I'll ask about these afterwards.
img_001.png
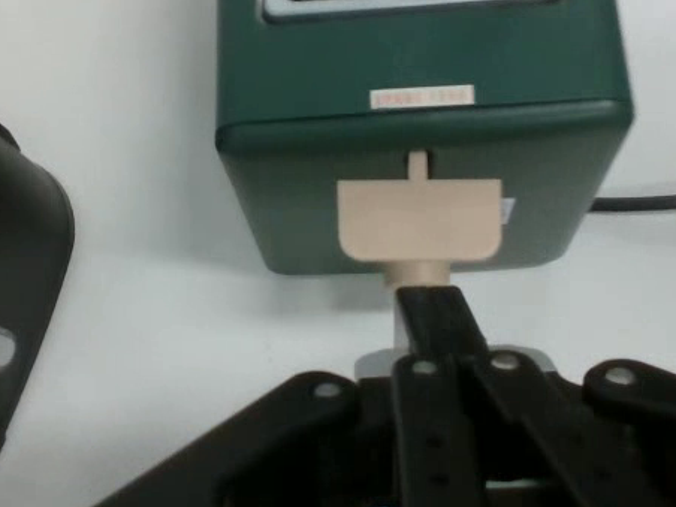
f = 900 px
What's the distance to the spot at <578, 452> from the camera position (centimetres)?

11.8 centimetres.

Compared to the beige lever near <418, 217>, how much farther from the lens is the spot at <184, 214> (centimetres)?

16.6 centimetres behind.

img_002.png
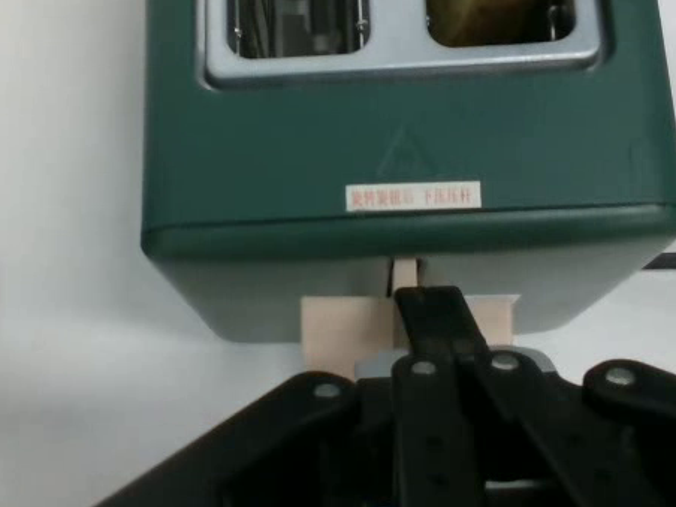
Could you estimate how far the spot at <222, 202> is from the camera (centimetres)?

Roughly 20.2 centimetres.

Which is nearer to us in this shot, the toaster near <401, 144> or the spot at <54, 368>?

The toaster near <401, 144> is closest.

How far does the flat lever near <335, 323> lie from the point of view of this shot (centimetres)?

Approximately 21.8 centimetres.

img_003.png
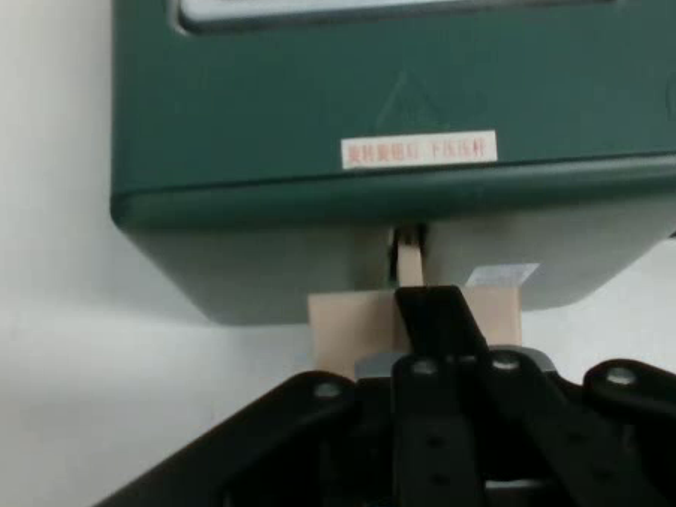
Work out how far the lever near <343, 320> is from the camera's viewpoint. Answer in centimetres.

About 21.7 centimetres from the camera.

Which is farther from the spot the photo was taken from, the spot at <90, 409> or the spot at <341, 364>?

The spot at <90, 409> is the more distant one.

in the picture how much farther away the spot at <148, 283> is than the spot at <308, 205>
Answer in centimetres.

15.2 centimetres.

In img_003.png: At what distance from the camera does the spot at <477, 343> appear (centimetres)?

It's about 16.8 centimetres away.

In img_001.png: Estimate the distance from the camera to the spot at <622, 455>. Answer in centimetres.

Close to 11.6 centimetres.

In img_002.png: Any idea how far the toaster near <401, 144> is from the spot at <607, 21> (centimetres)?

It comes to 5.7 centimetres.

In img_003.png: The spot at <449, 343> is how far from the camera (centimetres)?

The camera is 16.8 centimetres from the spot at <449, 343>.

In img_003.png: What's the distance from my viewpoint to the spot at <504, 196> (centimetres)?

17.8 centimetres, roughly.

